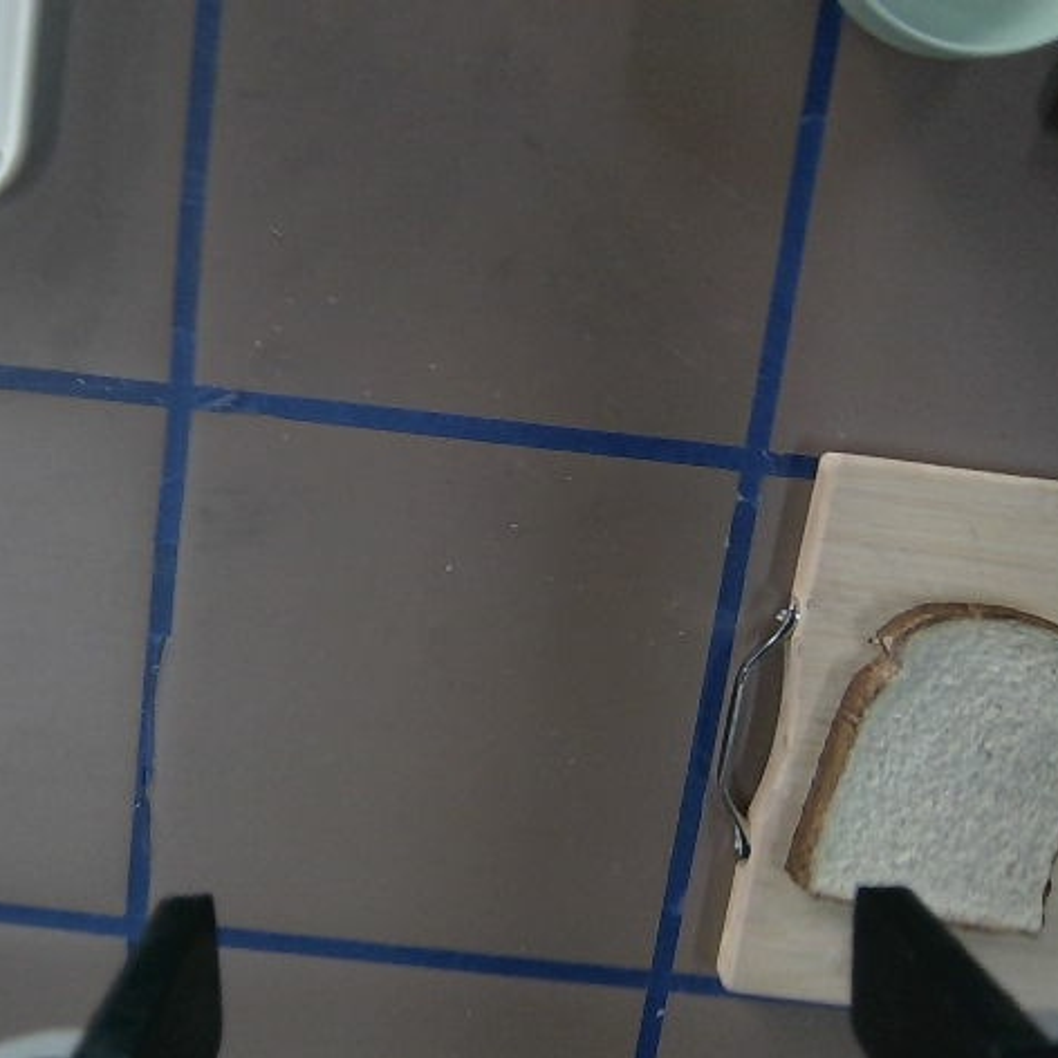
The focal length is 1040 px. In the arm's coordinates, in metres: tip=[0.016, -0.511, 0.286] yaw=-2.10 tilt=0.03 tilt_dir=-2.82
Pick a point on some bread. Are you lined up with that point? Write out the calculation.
Bread: at (956, 760)
Where the gripper would land: (471, 600)
Error right in the image ~ 0.193 m
Error up in the image ~ -0.067 m
Image right, in the arm's axes = (cos(yaw), sin(yaw)) = (cos(-2.10), sin(-2.10)) = (-0.505, -0.863)
Image up, in the arm's axes = (-sin(yaw), cos(yaw)) = (0.863, -0.505)
Move = error right * image right + error up * image up = 0.193 * (-0.505, -0.863) + (-0.067) * (0.863, -0.505) = (-0.155, -0.133) m
Target = tip + move = (0.016, -0.511) + (-0.155, -0.133) = (-0.139, -0.644) m
Length of the move = sqrt((-0.155)**2 + (-0.133)**2) = 0.204 m
Lined up (within 0.02 m)? 0.204 >= 0.02, so no
